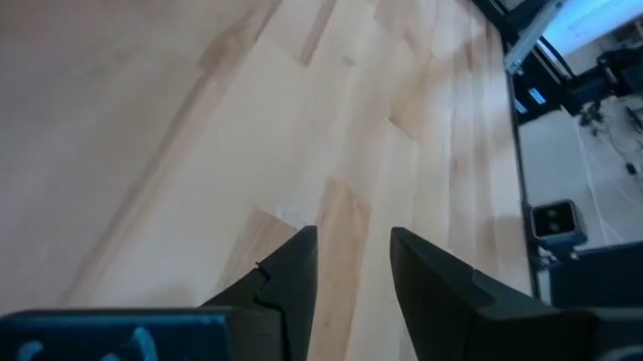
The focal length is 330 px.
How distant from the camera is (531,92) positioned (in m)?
0.707

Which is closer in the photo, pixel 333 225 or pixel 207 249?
pixel 207 249

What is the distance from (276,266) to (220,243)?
121mm

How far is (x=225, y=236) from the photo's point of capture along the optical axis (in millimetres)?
189

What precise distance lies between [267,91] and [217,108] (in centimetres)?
4.6

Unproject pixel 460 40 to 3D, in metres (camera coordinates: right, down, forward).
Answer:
(0.225, -0.226, 0.528)

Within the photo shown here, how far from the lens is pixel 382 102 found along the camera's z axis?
13.09 inches

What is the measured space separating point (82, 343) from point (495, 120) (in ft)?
1.790

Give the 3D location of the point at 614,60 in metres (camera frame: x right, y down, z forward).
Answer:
(0.544, -0.222, 0.601)

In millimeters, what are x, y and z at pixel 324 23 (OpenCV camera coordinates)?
(3, -152, 321)

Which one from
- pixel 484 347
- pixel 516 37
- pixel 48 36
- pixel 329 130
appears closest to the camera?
pixel 484 347

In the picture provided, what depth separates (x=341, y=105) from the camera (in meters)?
0.294

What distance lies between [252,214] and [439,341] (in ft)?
0.492

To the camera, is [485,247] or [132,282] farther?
[485,247]

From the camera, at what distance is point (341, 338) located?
207 millimetres

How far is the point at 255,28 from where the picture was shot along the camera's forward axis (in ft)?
0.870

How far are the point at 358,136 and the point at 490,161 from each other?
23.1 centimetres

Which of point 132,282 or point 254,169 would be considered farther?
point 254,169

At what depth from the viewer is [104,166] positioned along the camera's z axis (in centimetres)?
16.8

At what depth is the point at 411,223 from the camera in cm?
29.1

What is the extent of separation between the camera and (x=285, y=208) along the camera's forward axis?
220 millimetres

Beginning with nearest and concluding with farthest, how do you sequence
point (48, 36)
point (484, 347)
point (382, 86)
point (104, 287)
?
point (484, 347) < point (104, 287) < point (48, 36) < point (382, 86)

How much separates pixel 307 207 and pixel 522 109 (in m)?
0.713
